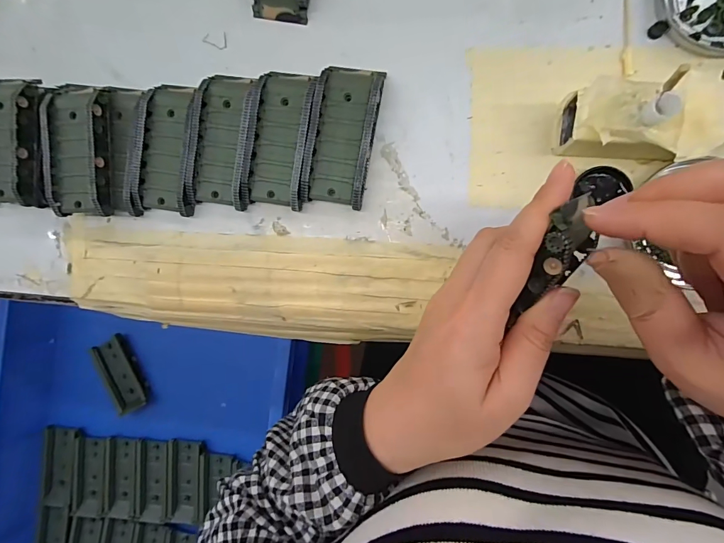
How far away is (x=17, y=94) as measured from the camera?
27.7 centimetres

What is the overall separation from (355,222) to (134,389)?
0.41 m

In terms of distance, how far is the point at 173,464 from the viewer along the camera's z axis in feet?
1.57

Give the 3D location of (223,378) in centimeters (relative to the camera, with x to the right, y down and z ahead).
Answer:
(-21.5, 16.6, 58.2)

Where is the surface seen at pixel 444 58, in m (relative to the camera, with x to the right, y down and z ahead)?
(0.058, -0.149, 0.262)

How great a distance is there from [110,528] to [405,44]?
0.65 metres

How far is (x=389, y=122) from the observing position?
268 mm

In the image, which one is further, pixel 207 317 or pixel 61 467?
pixel 61 467

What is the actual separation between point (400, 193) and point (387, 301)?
7.8 centimetres

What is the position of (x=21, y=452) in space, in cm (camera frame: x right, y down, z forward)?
(-42.8, 22.7, 47.1)

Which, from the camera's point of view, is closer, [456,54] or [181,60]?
[456,54]

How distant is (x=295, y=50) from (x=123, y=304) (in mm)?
244

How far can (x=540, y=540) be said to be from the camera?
17.1cm

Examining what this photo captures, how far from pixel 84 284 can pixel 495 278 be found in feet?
1.05

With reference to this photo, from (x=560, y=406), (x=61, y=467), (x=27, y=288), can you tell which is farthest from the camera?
(x=61, y=467)

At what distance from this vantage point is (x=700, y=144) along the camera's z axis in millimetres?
206

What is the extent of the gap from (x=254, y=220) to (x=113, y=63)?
0.18 metres

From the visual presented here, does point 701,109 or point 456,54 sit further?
point 456,54

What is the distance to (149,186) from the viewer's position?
287mm

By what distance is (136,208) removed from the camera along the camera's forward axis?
29.0 centimetres

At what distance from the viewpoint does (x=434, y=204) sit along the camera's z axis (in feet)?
0.86

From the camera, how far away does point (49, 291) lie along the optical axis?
0.32m

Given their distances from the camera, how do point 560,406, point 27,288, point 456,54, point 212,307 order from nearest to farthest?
1. point 456,54
2. point 212,307
3. point 27,288
4. point 560,406
